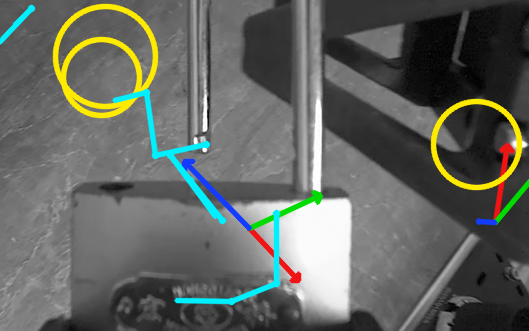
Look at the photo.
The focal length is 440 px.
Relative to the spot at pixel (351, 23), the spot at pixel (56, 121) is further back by 179 mm.
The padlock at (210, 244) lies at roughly 87 mm from the camera.
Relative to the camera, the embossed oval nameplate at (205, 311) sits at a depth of 88 mm.
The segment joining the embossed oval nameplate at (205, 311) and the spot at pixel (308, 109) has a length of 42 mm.
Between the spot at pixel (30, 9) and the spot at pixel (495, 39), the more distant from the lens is the spot at pixel (30, 9).
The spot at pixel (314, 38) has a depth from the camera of 89 mm.
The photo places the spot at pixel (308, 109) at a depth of 91 mm.
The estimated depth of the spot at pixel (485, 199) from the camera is 108 mm.
